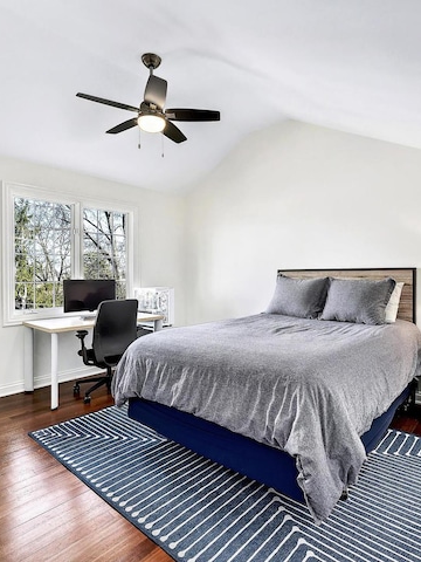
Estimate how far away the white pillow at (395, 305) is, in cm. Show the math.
Edge pixels: (398, 282), (388, 323)
Actual size ~ 37.8 cm
Size in pixels = sqrt((398 - 388)**2 + (323 - 282)**2) = 42 px
Focal length ~ 360 px
Distance from the camera = focal length * actual size / size in pixels = 360 * 37.8 / 42 = 324.0 cm
